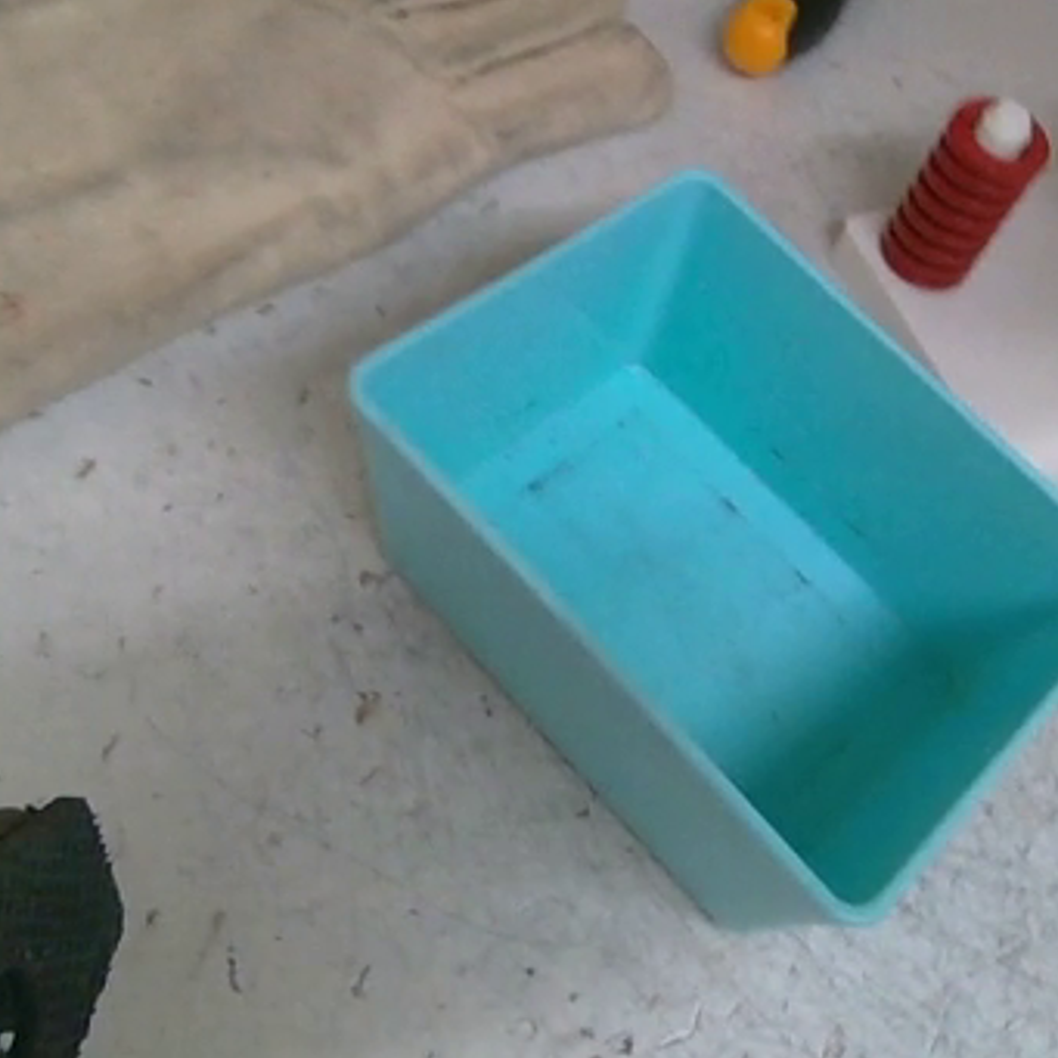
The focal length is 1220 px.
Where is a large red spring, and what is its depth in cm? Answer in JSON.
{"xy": [991, 156], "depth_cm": 33.0}
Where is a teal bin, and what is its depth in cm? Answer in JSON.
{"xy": [733, 550], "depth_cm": 32.1}
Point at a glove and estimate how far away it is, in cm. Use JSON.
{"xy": [32, 181], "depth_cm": 31.0}
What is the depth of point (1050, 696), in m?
0.242
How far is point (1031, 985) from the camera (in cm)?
28.4
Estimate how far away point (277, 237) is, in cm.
31.5
